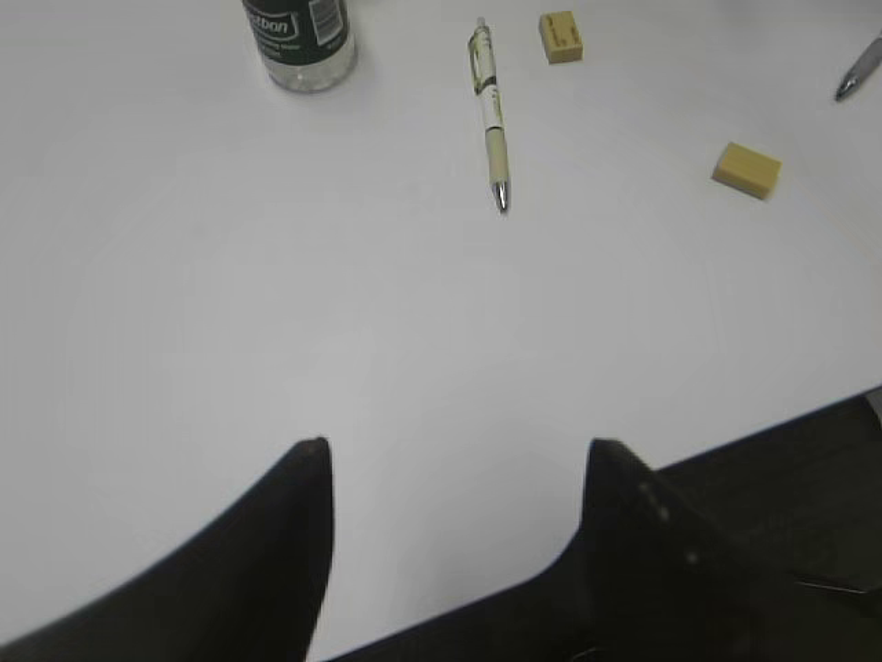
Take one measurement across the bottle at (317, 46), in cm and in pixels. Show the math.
Real span: about 5.8 cm
Opposite edges: (258, 46), (354, 46)
Span in pixels = 354 - 258 = 96 px
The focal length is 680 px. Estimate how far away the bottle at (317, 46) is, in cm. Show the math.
Distance from the camera = focal length * real span / span in pixels = 680 * 5.8 / 96 = 41.1 cm
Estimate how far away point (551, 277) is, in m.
0.368
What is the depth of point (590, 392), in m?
0.340
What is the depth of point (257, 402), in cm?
34.1
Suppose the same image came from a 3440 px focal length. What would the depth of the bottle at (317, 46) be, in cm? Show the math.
Distance from the camera = focal length * real span / span in pixels = 3440 * 5.8 / 96 = 207.8 cm
